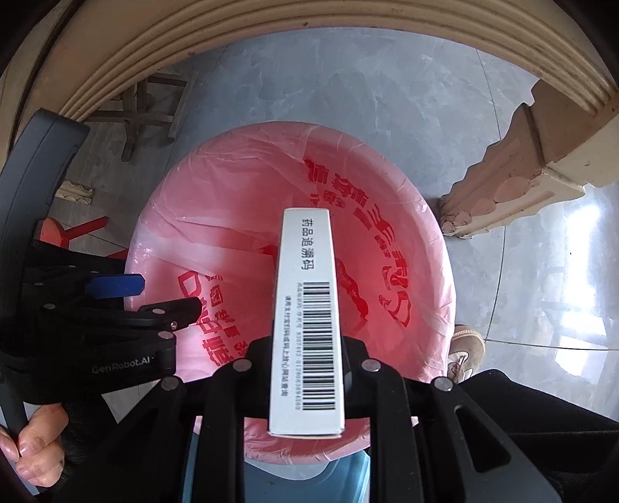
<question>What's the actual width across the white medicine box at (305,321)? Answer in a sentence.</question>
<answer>For the white medicine box at (305,321), the width is 1.9 cm.</answer>
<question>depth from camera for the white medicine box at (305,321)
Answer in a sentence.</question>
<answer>In this image, the depth of the white medicine box at (305,321) is roughly 6.7 cm.</answer>
